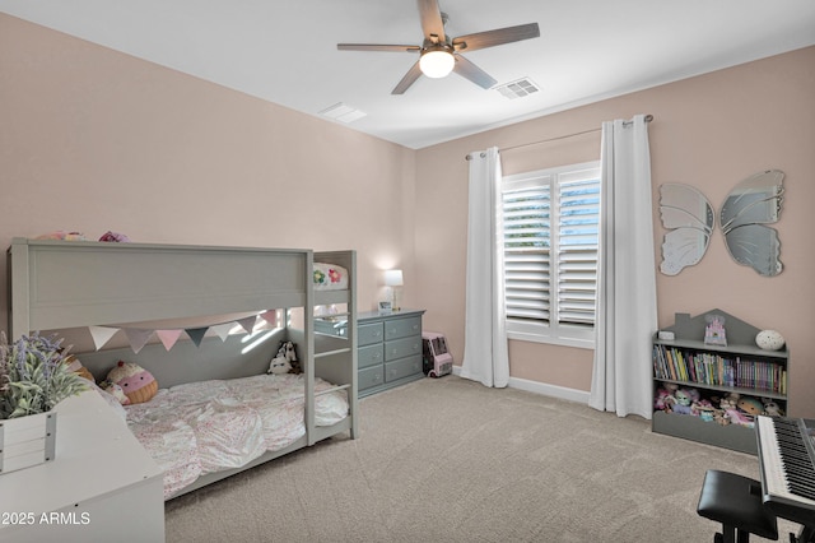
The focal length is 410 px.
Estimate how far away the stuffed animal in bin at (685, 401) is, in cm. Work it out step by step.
Edges: (673, 399), (698, 399)
True span ≈ 19.6 cm
Span in the image = 698 − 673 = 25 px
Depth = focal length × true span ÷ span in the image = 410 × 19.6 ÷ 25 = 321.4 cm
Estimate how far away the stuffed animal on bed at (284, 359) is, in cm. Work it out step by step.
Edges: (267, 370), (302, 370)
True span ≈ 31.6 cm
Span in the image = 302 − 267 = 35 px
Depth = focal length × true span ÷ span in the image = 410 × 31.6 ÷ 35 = 370.2 cm
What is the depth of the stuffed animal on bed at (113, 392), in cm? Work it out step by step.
Edges: (102, 381), (130, 404)
True span ≈ 23.8 cm
Span in the image = √((130 − 102)² + (404 − 381)²) = 36 px
Depth = focal length × true span ÷ span in the image = 410 × 23.8 ÷ 36 = 271.1 cm
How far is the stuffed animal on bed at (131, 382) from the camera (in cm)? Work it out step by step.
Edges: (118, 362), (149, 401)
True span ≈ 34.5 cm
Span in the image = √((149 − 118)² + (401 − 362)²) = 50 px
Depth = focal length × true span ÷ span in the image = 410 × 34.5 ÷ 50 = 282.9 cm
